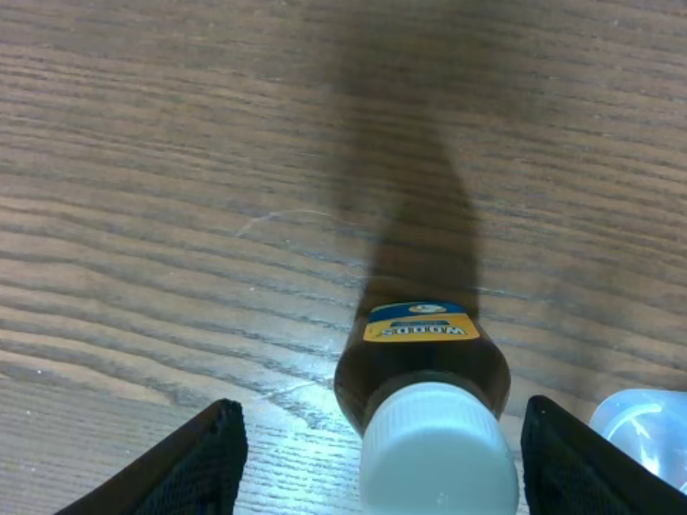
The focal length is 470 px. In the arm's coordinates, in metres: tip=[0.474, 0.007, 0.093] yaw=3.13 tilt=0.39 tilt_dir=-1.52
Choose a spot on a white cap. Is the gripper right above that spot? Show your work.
White cap: pixel (440, 469)
Where the gripper would land: (375, 323)
Error right in the picture: about 0.013 m
Error up in the picture: about -0.002 m
Picture right, in the arm's axes = (cos(yaw), sin(yaw)) = (cos(3.13), sin(3.13)) = (-1.000, 0.012)
Picture up, in the arm's axes = (-sin(yaw), cos(yaw)) = (-0.012, -1.000)
Move = error right * picture right + error up * picture up = 0.013 * (-1.000, 0.012) + (-0.002) * (-0.012, -1.000) = (-0.013, 0.002) m
New position = tip + move = (0.474, 0.007) + (-0.013, 0.002) = (0.461, 0.009) m
Distance to move = sqrt((-0.013)^2 + 0.002^2) = 0.013 m
Lined up (within 0.02 m)? 0.013 < 0.02, so yes
